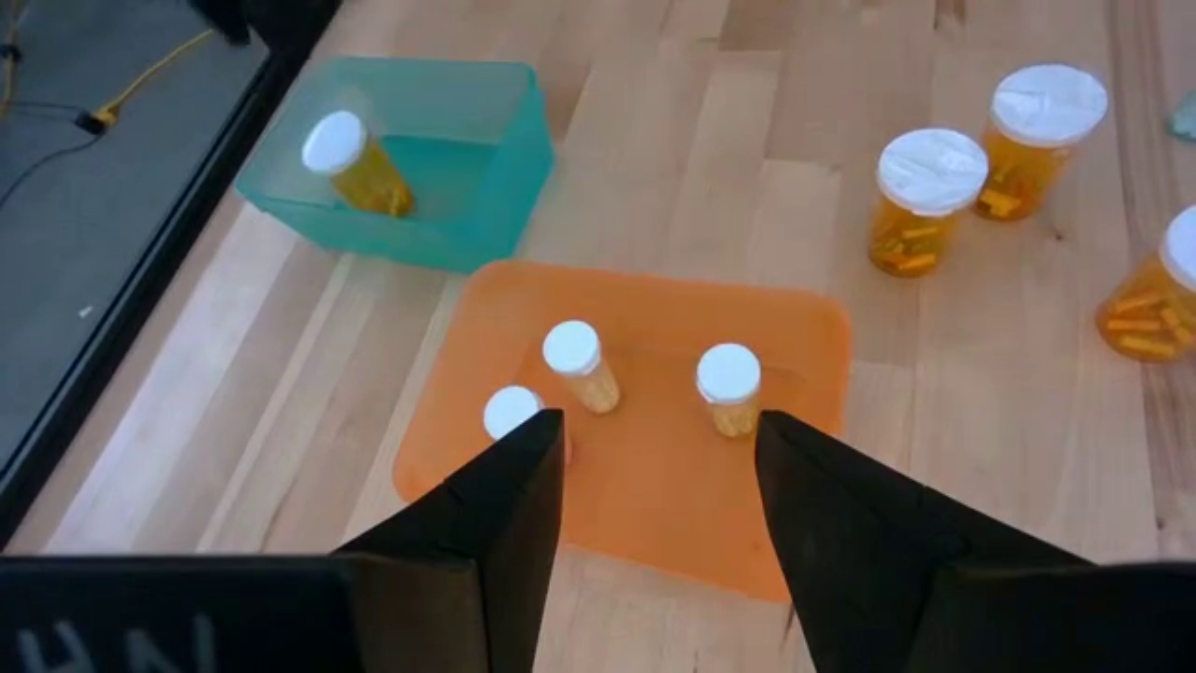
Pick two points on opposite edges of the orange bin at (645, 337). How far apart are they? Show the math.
True size ~ 14.1 cm
Edge pixels: (589, 550), (665, 280)
Size in pixels = sqrt((665 - 589)**2 + (550 - 280)**2) = 280 px
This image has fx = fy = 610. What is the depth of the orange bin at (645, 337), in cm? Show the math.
Distance = focal length * true size / size in pixels = 610 * 14.1 / 280 = 30.7 cm
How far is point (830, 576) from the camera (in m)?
0.079
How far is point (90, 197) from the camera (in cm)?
188.8
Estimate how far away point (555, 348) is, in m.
0.284
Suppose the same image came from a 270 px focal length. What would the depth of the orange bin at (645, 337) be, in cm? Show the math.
Distance = focal length * true size / size in pixels = 270 * 14.1 / 280 = 13.6 cm
